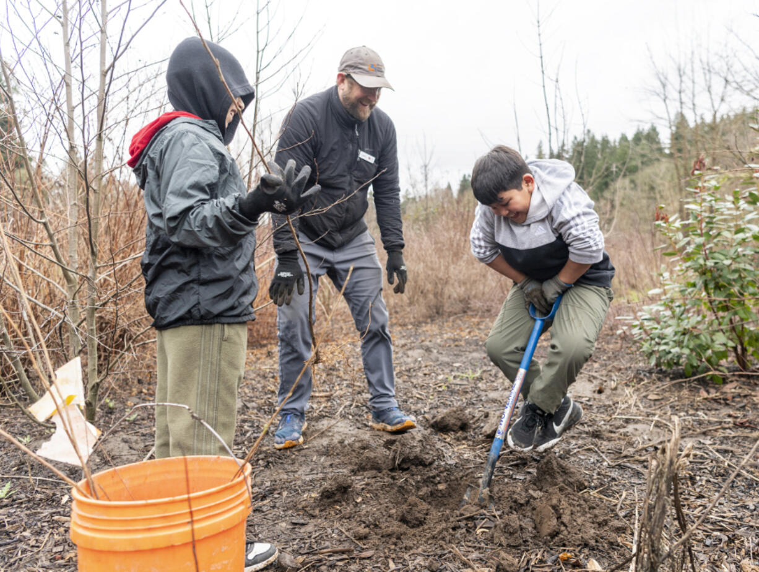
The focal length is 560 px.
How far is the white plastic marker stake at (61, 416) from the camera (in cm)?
145.1
